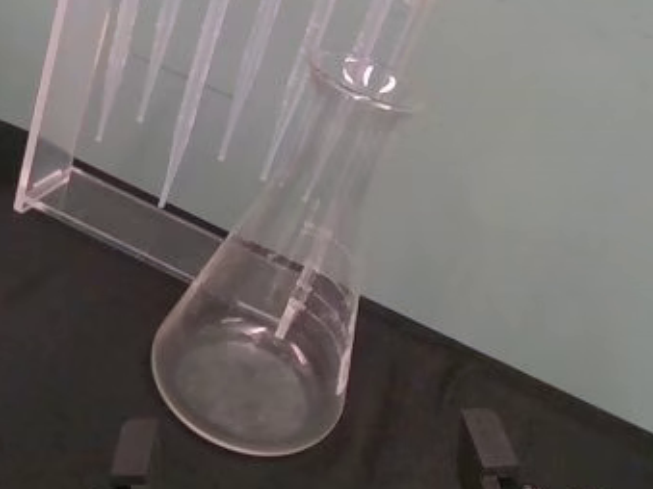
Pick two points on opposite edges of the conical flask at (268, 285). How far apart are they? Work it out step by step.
Real span ≈ 15.5 cm
Opposite edges: (231, 450), (322, 54)
Span in pixels = √((322 − 231)² + (450 − 54)²) = 406 px
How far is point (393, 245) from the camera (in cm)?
67.5
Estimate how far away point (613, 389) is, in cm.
64.6
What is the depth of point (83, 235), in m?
0.388
